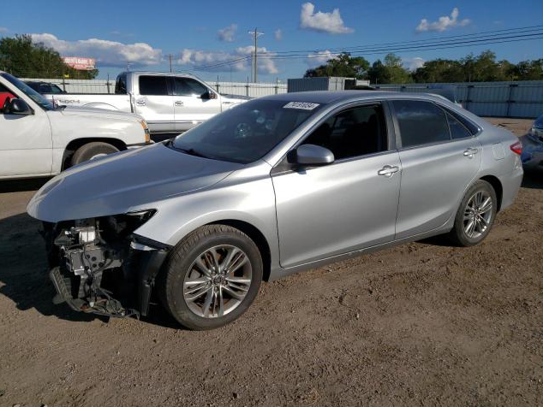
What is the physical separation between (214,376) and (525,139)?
8014mm

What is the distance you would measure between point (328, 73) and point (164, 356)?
7550 centimetres

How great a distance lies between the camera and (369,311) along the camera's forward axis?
11.4 feet

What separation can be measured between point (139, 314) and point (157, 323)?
0.36 m

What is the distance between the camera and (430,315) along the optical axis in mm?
3424

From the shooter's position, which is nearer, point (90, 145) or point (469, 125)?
point (469, 125)

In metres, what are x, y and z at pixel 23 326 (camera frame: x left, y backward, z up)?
(1.80, -3.16, -0.89)

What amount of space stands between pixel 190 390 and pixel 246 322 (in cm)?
81

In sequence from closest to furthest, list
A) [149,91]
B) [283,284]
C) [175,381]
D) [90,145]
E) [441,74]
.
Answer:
[175,381]
[283,284]
[90,145]
[149,91]
[441,74]

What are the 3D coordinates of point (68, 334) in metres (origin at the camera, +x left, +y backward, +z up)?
(1.44, -3.07, -0.93)

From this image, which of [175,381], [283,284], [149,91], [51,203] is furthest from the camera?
[149,91]

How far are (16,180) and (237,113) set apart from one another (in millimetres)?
5318

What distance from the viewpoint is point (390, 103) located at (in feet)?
13.3

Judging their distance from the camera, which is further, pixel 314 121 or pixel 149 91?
pixel 149 91

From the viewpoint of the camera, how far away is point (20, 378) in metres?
2.62

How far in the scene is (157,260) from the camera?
281 cm

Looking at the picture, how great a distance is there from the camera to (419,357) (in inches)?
114

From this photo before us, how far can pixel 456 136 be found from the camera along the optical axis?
14.7 ft

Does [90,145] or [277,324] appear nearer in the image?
[277,324]

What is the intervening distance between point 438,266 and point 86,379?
10.8ft

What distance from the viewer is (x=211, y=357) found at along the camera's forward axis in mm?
2863

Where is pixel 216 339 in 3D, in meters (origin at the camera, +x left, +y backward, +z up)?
(0.39, -3.07, -0.96)

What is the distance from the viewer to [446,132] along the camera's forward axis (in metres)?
4.42
